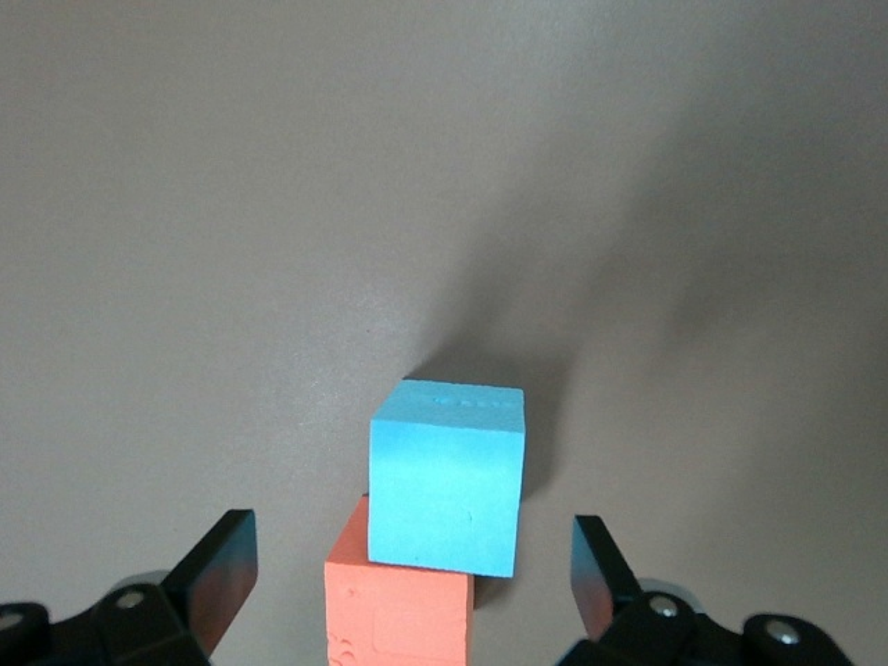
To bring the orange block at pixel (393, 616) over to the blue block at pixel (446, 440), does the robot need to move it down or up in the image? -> Up.
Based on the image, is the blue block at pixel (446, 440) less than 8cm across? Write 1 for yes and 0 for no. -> 1
